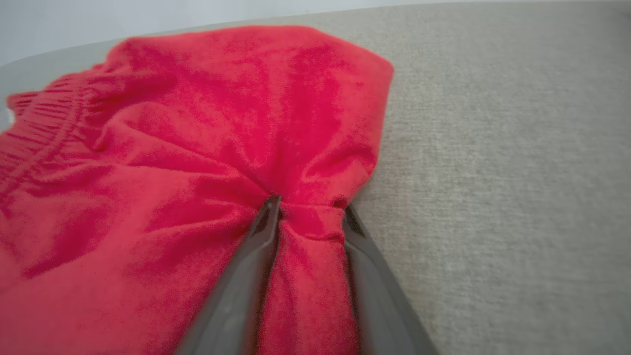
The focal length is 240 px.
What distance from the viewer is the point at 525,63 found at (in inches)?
4.86

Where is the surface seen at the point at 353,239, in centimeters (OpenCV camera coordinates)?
(1.3, 1.6, 8.4)

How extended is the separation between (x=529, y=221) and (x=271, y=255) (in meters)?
0.09

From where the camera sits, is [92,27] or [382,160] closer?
[382,160]

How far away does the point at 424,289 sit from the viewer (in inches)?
3.09

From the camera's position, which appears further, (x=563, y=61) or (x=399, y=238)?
(x=563, y=61)

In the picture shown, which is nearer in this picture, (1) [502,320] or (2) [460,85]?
(1) [502,320]

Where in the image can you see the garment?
(197,123)

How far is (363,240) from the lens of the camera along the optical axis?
0.08 meters

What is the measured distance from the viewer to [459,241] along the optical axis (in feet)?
0.27

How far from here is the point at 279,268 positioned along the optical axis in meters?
0.08

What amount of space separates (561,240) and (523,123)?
5.4cm

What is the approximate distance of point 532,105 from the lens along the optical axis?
0.11 metres

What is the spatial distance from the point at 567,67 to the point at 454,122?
2.92 inches

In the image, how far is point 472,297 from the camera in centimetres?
7.5

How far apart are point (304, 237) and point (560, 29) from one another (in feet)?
0.65

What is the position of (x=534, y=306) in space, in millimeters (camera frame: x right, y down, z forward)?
(67, 34, 70)

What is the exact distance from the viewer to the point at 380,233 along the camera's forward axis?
0.295 feet
